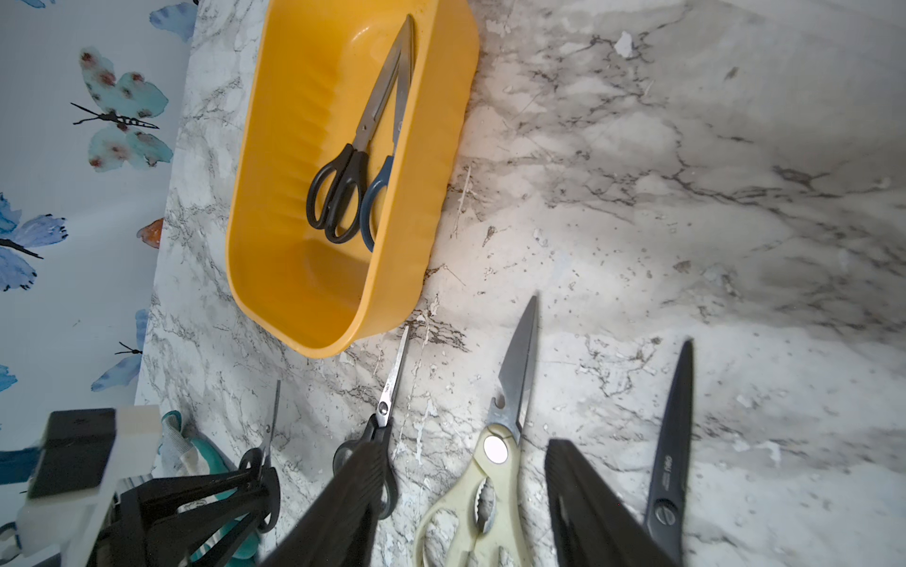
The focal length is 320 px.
The black-bladed scissors @ column 350, row 164 — how much sideways and how much up or down to line up (inches)? Answer: 3.2 left, 2.1 up
How much approach distance remains between the fingertips and the black-bladed scissors @ column 350, row 164 (inches)? Just the number. Answer: 7.6
